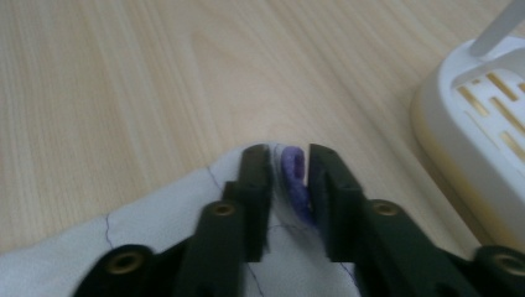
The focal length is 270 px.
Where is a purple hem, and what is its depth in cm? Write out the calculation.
Pixel: (294, 180)
Endpoints: (290, 146), (301, 218)
Apparent size = √((301 − 290)² + (218 − 146)²) = 73 px
Real size ≈ 2.6 cm
Depth = focal length × real size / apparent size = 270 × 2.6 / 73 = 9.6 cm
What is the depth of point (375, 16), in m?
0.159
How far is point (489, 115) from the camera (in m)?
0.121
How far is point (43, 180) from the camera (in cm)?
12.4
